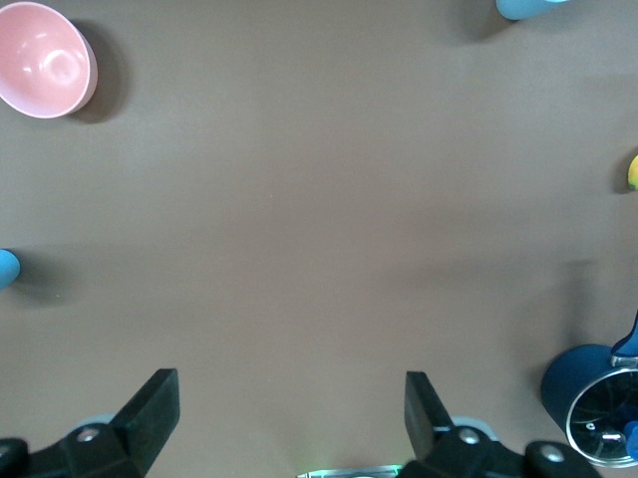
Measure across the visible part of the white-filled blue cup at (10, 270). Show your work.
Actual span: about 4.9 cm
Opposite edges: (10, 252), (10, 283)
Span in the image = 283 - 252 = 31 px
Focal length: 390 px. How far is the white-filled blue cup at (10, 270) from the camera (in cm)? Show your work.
Depth = focal length * actual span / span in the image = 390 * 4.9 / 31 = 61.6 cm
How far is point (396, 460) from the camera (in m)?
0.70
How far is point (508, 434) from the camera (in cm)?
68.1
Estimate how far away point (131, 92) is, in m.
0.54
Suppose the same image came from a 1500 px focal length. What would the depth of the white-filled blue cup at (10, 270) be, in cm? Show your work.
Depth = focal length * actual span / span in the image = 1500 * 4.9 / 31 = 237.1 cm
